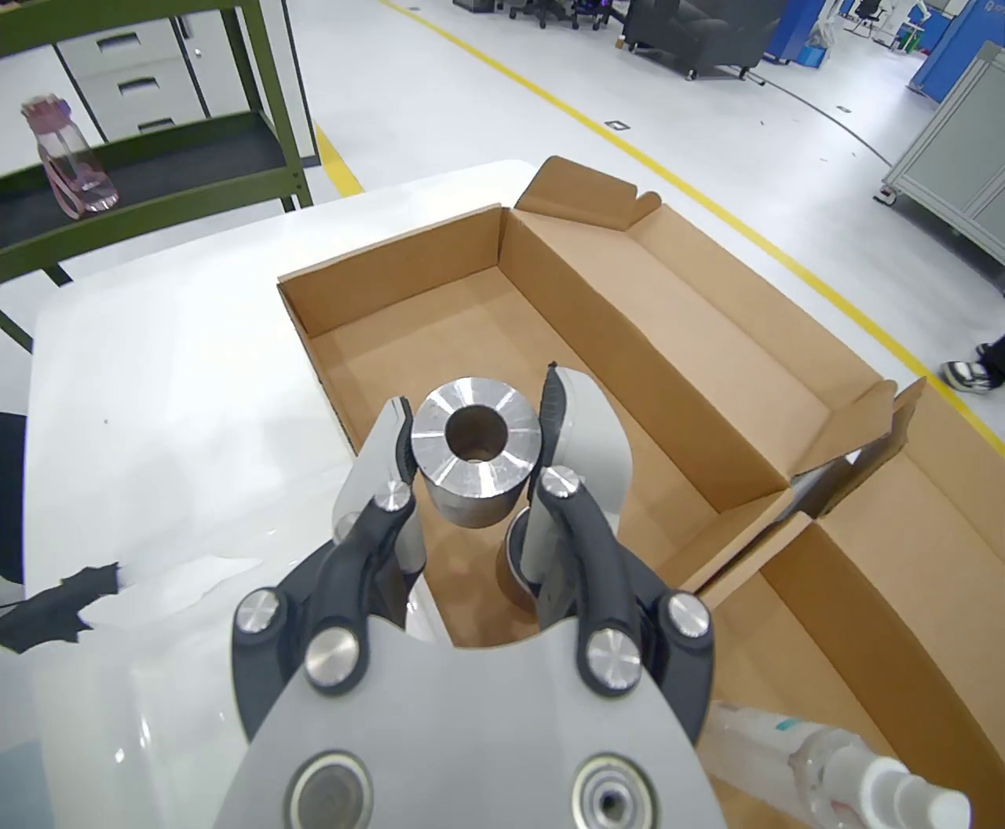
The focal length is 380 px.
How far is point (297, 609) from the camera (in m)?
0.073
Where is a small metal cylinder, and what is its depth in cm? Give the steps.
Location: (469, 479)
Endpoints: (422, 472), (539, 426)
Span in the image = √((539 - 422)² + (472 - 426)²) = 126 px
Real span ≈ 3.6 cm
Distance from the camera = focal length · real span / span in the image = 380 · 3.6 / 126 = 10.9 cm
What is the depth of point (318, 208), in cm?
44.2
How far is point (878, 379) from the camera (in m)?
0.337
